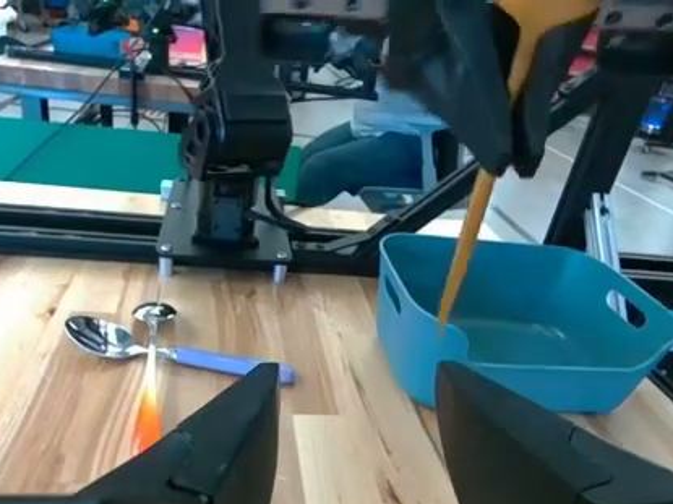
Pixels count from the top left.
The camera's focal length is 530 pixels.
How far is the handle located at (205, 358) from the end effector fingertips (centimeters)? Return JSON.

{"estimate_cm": 28.6}

